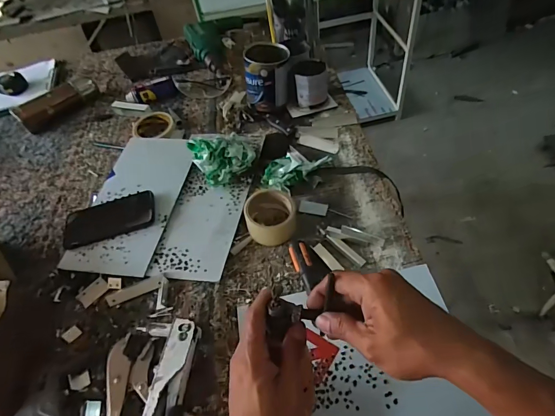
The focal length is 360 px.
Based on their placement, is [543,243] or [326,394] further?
[543,243]

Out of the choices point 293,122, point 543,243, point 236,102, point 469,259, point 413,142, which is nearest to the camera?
point 293,122

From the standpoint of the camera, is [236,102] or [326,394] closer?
[326,394]

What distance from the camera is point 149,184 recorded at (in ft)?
2.351

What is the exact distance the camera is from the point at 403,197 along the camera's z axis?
1.984m

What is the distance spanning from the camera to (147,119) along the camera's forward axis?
869 mm

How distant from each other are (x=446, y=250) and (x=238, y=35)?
1.278 m

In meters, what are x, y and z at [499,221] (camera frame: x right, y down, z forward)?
(1.091, 0.065, 1.707)

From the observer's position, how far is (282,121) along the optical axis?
82.0cm

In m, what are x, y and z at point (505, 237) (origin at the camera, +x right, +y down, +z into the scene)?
(1.037, 0.135, 1.575)

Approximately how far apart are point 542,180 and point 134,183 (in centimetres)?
190.7

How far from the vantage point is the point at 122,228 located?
0.666 meters

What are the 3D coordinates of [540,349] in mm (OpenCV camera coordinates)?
(945, 510, 1242)

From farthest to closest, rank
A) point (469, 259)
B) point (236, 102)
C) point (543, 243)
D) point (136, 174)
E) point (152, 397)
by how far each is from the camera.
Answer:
1. point (469, 259)
2. point (543, 243)
3. point (236, 102)
4. point (136, 174)
5. point (152, 397)

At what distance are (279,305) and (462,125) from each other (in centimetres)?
217.7

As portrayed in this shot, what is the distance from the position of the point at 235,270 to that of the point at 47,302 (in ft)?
0.988

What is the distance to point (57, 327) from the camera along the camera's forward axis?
57.5cm

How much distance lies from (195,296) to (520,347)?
4.391 ft

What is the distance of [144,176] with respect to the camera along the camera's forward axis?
73.2 centimetres

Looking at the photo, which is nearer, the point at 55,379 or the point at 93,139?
the point at 55,379

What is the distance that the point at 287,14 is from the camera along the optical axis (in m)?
0.901

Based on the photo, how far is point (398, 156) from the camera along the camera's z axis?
2099 millimetres

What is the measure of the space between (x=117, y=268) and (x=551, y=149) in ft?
6.942
